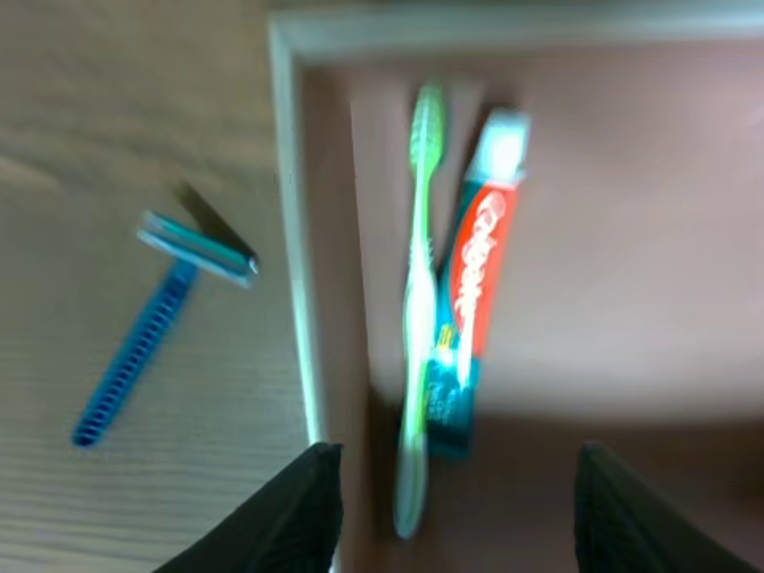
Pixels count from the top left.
Query: If one arm comes in from the left edge of the photo and another from the right, which arm is farther from the blue disposable razor at 199,253, left or right?
Result: right
Query: If a tool must reach the blue disposable razor at 199,253 from the side not facing the green toothbrush at 430,116, is that right or left, from the camera's view?
Result: left
Query: Trimming the picture strip by strip from its top, does the toothpaste tube at 468,277 survive longer than the green toothbrush at 430,116?
Result: yes
